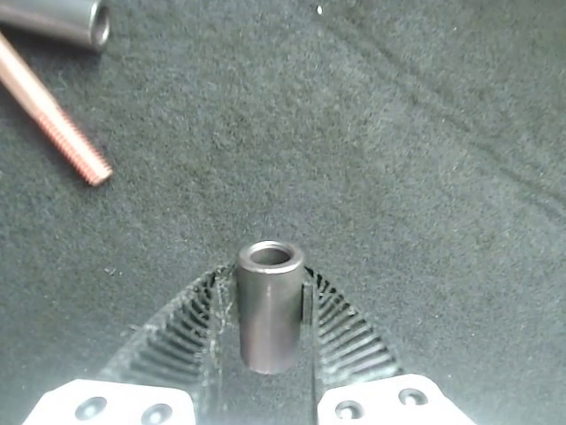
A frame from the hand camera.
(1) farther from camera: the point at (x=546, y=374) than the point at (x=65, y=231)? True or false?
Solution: true
